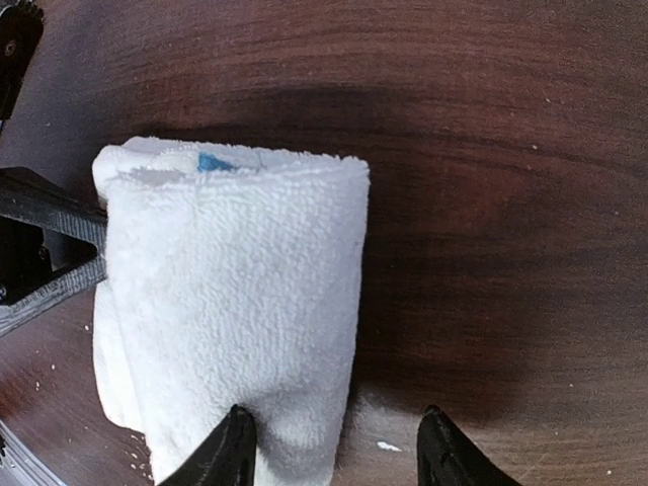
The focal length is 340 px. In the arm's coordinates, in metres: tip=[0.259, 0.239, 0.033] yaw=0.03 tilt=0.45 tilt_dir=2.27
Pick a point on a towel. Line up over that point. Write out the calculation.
Towel: at (226, 301)
Going straight down, the gripper lands at: (335, 423)
Offset right in the picture ≈ -0.024 m
Offset up in the picture ≈ 0.041 m
Picture right, in the arm's axes = (cos(yaw), sin(yaw)) = (cos(0.03), sin(0.03)) = (1.000, 0.030)
Picture up, in the arm's axes = (-sin(yaw), cos(yaw)) = (-0.030, 1.000)
Move = offset right × picture right + offset up × picture up = -0.024 × (1.000, 0.030) + 0.041 × (-0.030, 1.000) = (-0.025, 0.040) m
Target = tip + move = (0.259, 0.239) + (-0.025, 0.040) = (0.234, 0.279) m
Distance to move = √((-0.025)² + 0.040²) = 0.047 m
Lined up before the move (within 0.02 m)? 0.047 ≥ 0.02, so no
